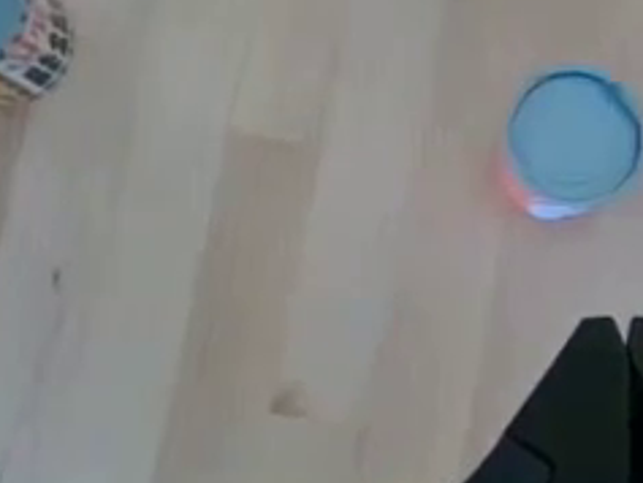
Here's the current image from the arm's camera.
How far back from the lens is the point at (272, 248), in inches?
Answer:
17.4 inches
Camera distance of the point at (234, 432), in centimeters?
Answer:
43.7 centimeters
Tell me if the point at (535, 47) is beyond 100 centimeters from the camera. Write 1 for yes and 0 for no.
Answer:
0
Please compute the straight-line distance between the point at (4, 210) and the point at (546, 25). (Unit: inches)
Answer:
11.1 inches
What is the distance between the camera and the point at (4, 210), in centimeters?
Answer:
46.0 centimeters
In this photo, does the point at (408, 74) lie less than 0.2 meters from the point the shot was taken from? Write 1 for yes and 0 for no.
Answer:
0
